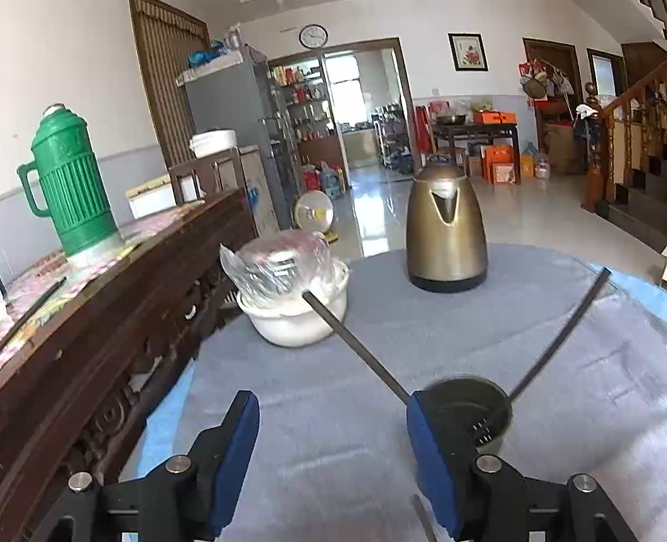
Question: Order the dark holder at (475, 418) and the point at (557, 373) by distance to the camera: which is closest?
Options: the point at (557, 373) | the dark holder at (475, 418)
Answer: the dark holder at (475, 418)

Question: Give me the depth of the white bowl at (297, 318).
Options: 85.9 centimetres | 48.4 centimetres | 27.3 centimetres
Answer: 48.4 centimetres

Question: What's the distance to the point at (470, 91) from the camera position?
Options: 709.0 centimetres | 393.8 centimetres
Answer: 393.8 centimetres

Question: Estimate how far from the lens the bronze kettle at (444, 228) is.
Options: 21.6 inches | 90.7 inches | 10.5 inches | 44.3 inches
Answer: 21.6 inches

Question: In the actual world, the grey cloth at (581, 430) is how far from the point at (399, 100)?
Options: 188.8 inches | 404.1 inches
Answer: 188.8 inches

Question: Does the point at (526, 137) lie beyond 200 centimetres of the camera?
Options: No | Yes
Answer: Yes

